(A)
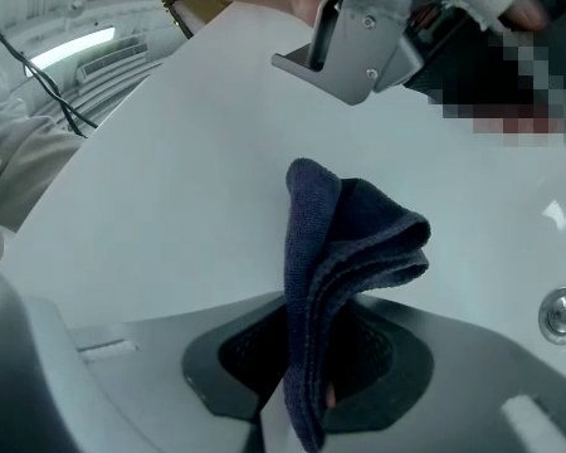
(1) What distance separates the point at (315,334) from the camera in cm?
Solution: 8.6 cm
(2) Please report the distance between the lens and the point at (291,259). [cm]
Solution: 9.1 cm
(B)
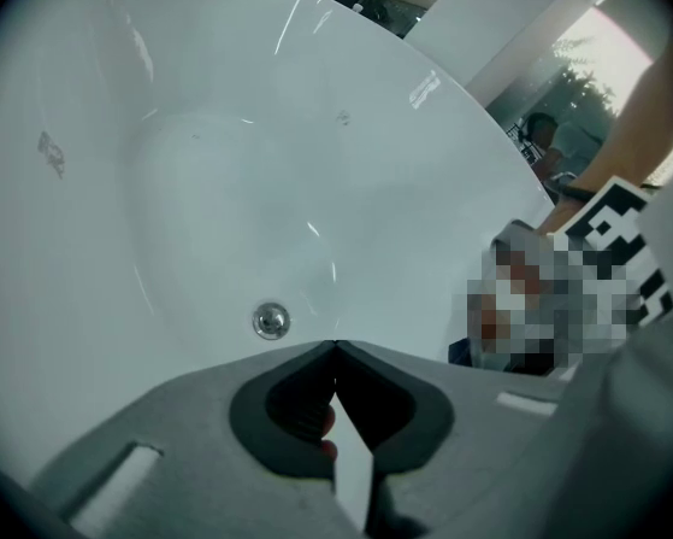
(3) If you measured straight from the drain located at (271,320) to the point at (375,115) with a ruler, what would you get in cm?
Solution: 46.5 cm
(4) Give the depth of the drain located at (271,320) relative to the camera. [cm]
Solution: 33.1 cm
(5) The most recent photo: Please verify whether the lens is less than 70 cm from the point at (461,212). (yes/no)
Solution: Yes
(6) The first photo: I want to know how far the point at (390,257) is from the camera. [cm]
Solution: 8.2 cm
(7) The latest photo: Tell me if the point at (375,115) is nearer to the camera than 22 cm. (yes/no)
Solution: No
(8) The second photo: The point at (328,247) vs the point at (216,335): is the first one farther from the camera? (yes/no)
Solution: Yes
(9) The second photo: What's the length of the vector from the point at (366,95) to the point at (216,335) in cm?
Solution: 56.1 cm
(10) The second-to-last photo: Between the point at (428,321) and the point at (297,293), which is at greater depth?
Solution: The point at (297,293)
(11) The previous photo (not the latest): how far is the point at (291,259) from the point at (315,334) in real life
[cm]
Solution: 3.8 cm
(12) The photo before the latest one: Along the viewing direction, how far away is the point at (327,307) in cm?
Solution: 8.6 cm
